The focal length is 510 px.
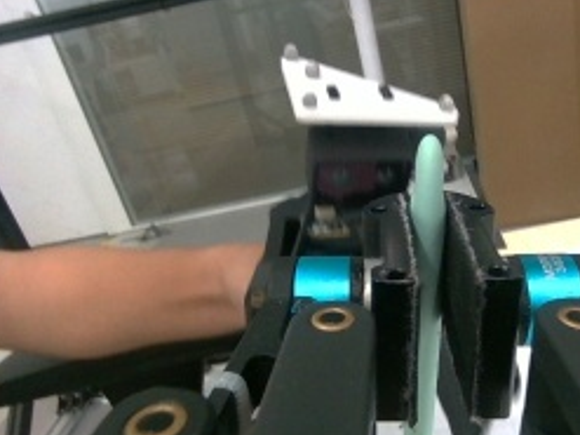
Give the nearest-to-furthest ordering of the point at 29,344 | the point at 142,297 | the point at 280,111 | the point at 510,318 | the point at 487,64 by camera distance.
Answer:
the point at 510,318 < the point at 142,297 < the point at 29,344 < the point at 487,64 < the point at 280,111

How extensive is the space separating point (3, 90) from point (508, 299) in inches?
121.38

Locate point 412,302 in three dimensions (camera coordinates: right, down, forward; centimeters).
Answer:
(1.9, 1.3, 7.8)

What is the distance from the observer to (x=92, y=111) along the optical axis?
107.81 inches

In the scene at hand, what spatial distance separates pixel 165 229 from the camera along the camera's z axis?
2.881 metres

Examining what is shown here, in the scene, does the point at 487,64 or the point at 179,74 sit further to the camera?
the point at 179,74

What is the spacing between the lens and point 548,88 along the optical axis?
1.634 meters

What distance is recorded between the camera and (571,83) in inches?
63.58

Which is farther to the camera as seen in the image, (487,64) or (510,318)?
(487,64)

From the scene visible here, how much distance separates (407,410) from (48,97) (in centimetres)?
296.9

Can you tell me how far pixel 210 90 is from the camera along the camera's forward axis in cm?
261.6

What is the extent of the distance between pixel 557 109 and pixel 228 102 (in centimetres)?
157.3

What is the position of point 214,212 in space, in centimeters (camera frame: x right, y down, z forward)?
(-39.4, -2.5, 287.9)

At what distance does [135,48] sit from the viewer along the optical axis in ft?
8.478

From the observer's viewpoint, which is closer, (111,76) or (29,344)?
(29,344)

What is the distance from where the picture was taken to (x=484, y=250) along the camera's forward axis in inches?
3.19

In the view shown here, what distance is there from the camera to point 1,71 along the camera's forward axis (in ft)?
8.868

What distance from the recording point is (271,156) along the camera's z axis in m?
2.696

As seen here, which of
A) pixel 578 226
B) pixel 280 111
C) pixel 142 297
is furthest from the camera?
pixel 280 111

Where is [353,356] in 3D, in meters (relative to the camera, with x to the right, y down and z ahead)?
(0.008, 0.016, 0.060)

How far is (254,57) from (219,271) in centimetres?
231.2

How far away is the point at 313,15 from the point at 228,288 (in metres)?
2.299

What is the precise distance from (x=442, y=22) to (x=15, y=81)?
208.3 cm
